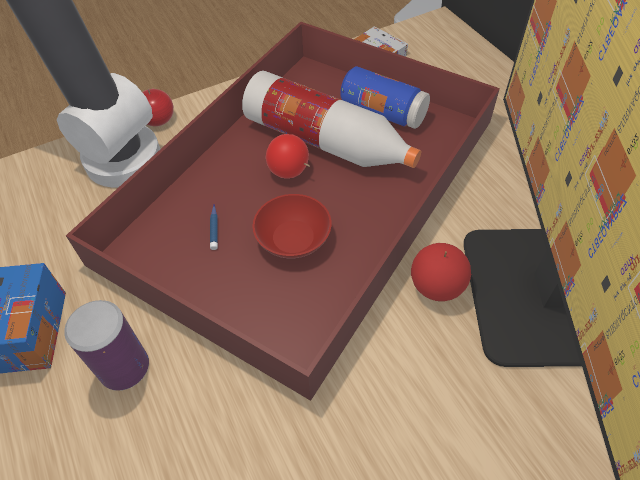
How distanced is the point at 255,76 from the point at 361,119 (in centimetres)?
20.8

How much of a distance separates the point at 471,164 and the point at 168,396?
0.600 metres

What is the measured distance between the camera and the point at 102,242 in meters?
0.846

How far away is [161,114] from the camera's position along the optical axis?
98.7 centimetres

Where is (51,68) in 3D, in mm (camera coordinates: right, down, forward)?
(-377, -241, 793)

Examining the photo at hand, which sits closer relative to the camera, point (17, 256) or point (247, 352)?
point (247, 352)

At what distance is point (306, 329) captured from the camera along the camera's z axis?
2.518 feet

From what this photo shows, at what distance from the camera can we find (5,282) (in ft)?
2.414

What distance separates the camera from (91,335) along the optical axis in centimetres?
63.7

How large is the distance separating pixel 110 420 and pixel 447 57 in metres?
0.890

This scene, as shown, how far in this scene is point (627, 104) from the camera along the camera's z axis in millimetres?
527

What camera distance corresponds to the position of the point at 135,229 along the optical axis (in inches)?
34.60

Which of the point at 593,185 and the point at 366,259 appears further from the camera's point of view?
the point at 366,259

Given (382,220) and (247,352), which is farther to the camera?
(382,220)

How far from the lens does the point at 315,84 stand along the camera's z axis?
3.546 feet

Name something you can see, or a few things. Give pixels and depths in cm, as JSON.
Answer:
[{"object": "can", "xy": [107, 344], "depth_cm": 63.4}, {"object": "bowl", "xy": [292, 225], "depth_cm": 87.1}]

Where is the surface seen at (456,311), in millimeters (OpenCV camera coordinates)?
(189, 99, 782)

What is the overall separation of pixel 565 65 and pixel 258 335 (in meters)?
0.510
